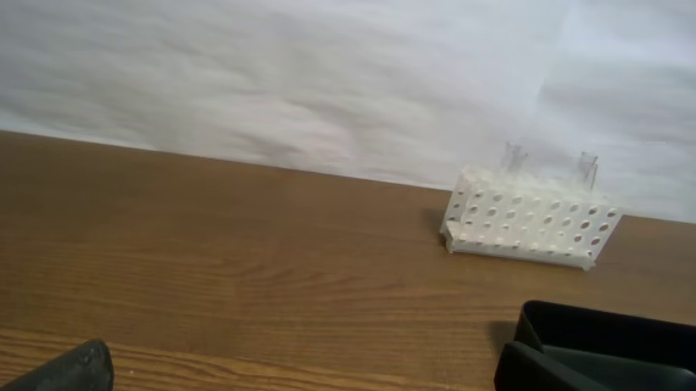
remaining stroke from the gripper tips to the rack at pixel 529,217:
34.6 centimeters.
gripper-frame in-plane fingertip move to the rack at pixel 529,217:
23.7 centimeters to the right; 12.2 centimeters down.
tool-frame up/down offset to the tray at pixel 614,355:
18.8 centimeters down.
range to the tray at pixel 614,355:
34.7 centimeters.
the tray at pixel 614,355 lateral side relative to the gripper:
Right.
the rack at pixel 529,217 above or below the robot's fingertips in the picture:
Above.
